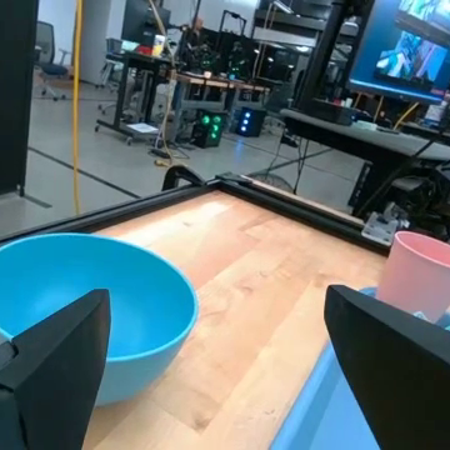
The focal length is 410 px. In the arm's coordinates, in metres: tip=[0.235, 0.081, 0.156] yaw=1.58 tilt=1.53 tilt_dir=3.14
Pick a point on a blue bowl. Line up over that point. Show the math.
Blue bowl: pixel (49, 278)
Where the gripper would land: below the image
Error right in the image ≈ -0.088 m
Error up in the image ≈ 0.201 m
Image right, in the arm's axes = (cos(yaw), sin(yaw)) = (cos(1.58), sin(1.58)) = (-0.009, 1.000)
Image up, in the arm's axes = (-sin(yaw), cos(yaw)) = (-1.000, -0.009)
Move = error right × image right + error up × image up = -0.088 × (-0.009, 1.000) + 0.201 × (-1.000, -0.009) = (-0.200, -0.090) m
Goal = tip + move = (0.235, 0.081) + (-0.200, -0.090) = (0.035, -0.009) m
Length of the move = √((-0.200)² + (-0.090)²) = 0.219 m
Lined up already (within 0.02 m)? 0.219 ≥ 0.02, so no
